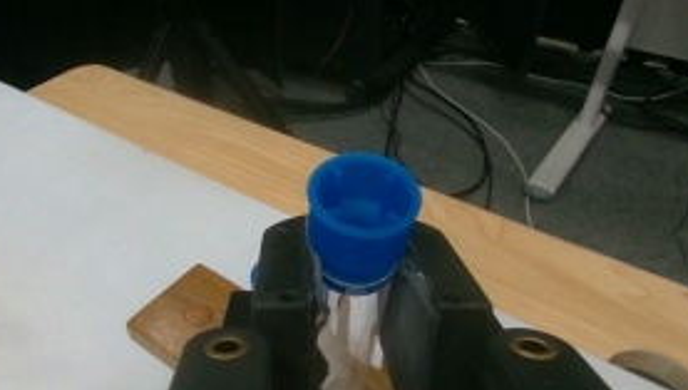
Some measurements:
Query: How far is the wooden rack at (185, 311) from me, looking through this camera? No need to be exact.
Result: 17 cm
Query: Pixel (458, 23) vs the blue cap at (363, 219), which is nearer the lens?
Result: The blue cap at (363, 219)
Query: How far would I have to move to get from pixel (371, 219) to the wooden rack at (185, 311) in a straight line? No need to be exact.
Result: 12 cm
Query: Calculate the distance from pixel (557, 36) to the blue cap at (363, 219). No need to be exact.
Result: 214 cm
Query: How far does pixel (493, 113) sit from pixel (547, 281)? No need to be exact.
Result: 142 cm
